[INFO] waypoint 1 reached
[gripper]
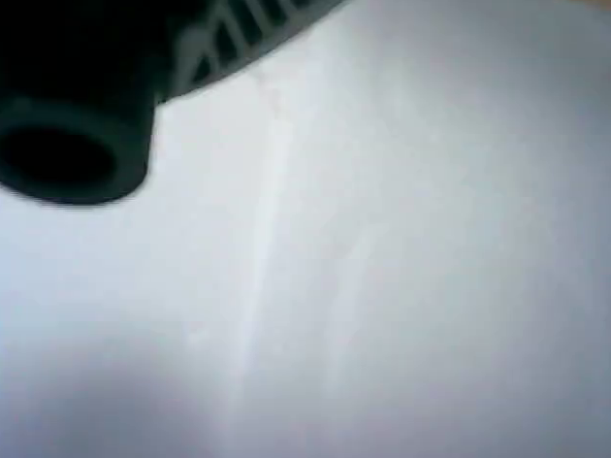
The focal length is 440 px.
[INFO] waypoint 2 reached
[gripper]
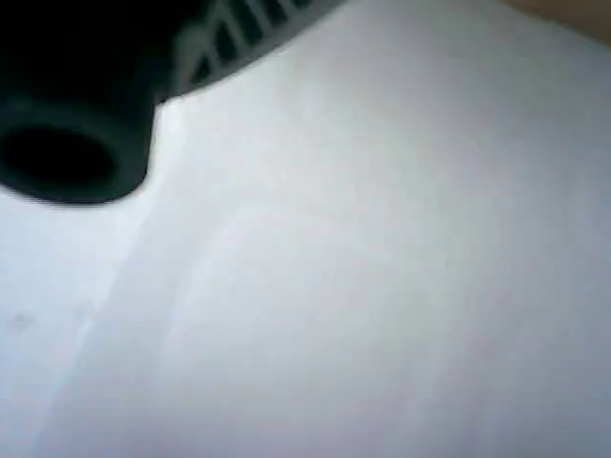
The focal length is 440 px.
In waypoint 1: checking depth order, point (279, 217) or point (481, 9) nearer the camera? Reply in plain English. Out of point (279, 217) and point (481, 9), closest to the camera is point (481, 9).
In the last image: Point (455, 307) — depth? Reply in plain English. From the lens, point (455, 307) is about 0.234m away.
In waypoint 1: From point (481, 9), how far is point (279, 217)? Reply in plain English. A straight line from point (481, 9) to point (279, 217) would be 0.111m long.
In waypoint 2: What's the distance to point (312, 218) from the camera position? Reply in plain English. From the lens, point (312, 218) is about 0.221m away.
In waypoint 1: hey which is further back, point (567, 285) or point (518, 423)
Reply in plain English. Of point (567, 285) and point (518, 423), the more remote from the camera is point (518, 423).
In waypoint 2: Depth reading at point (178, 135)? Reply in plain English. Looking through the camera, point (178, 135) is about 0.210m away.
